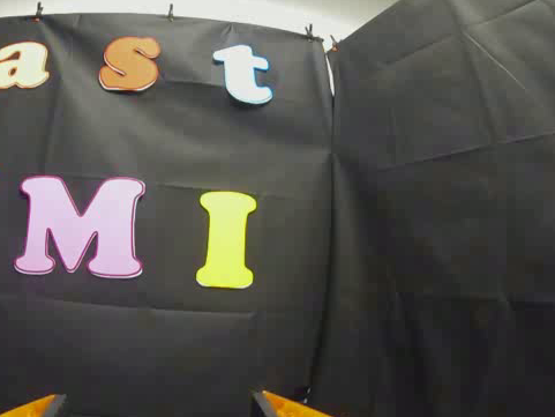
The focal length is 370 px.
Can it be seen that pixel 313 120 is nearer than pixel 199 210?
No

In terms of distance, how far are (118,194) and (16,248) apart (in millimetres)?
350

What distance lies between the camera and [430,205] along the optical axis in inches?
36.94

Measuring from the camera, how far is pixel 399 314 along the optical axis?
93.7 centimetres

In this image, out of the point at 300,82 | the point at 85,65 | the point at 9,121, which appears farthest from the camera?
the point at 300,82

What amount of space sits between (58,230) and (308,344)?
858 millimetres

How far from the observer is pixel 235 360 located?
101.5 centimetres

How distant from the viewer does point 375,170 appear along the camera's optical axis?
1108mm

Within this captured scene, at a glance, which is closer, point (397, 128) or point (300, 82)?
point (397, 128)

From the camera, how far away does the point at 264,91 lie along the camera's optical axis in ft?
4.002

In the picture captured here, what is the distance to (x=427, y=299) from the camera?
2.894 feet

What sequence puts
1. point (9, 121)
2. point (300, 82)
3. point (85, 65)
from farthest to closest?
point (300, 82) → point (85, 65) → point (9, 121)

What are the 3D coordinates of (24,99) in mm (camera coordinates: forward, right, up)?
(928, -761, 421)

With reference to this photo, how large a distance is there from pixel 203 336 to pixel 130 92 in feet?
2.915

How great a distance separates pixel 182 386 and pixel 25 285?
572mm

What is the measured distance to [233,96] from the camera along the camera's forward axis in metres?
1.172

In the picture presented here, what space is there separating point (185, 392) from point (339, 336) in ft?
1.648

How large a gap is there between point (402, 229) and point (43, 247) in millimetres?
1004

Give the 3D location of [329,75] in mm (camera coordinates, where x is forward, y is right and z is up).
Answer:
(1326, 227, 569)

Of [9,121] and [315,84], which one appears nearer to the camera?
[9,121]

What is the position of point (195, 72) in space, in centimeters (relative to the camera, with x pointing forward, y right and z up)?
(114.8, -24.4, 52.6)

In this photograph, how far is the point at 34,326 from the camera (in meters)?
0.821

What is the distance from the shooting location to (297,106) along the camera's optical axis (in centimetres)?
124.7
